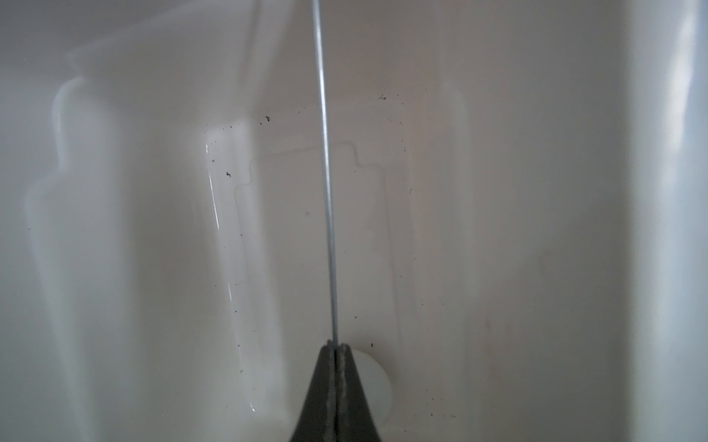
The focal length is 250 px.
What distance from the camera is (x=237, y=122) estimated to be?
21.4cm

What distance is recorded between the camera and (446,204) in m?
0.197

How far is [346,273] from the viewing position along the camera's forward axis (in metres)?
0.218

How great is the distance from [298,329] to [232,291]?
73 mm

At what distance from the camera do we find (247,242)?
232 mm

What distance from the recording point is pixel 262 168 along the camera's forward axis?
8.56 inches

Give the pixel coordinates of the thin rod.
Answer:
(326,171)

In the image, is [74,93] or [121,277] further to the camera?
[121,277]

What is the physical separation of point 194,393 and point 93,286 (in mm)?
112

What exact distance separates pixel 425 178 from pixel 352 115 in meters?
0.073

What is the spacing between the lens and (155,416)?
170mm

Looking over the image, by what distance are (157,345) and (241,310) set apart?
75mm

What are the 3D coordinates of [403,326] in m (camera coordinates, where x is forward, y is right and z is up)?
(0.217, 0.040, -0.083)

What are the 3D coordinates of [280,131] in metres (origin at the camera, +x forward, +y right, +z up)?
(0.209, -0.064, 0.072)

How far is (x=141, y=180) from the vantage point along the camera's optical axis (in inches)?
6.73

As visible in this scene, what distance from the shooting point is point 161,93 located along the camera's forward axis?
15.5 cm

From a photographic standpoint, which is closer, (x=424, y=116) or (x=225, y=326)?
(x=424, y=116)

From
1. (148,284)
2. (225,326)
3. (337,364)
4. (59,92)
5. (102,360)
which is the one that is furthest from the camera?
(225,326)
